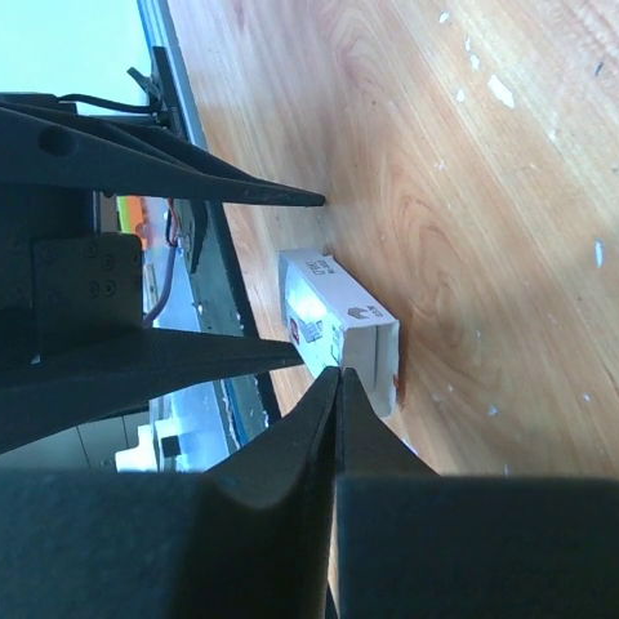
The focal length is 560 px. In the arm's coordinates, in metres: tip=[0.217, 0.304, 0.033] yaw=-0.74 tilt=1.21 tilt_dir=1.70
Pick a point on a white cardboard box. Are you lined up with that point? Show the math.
White cardboard box: at (342, 329)
Where the gripper would land, going straight down: (392, 370)
Offset right in the image ≈ -0.001 m
Offset up in the image ≈ 0.013 m
Image right, in the arm's axes = (cos(yaw), sin(yaw)) = (cos(-0.74), sin(-0.74)) = (0.738, -0.674)
Image up, in the arm's axes = (-sin(yaw), cos(yaw)) = (0.674, 0.738)
Move = offset right × image right + offset up × image up = -0.001 × (0.738, -0.674) + 0.013 × (0.674, 0.738) = (0.008, 0.010) m
Goal = tip + move = (0.217, 0.304) + (0.008, 0.010) = (0.225, 0.314) m
Distance to move = √(0.008² + 0.010²) = 0.013 m
Lined up (within 0.02 m)? 0.013 < 0.02, so yes
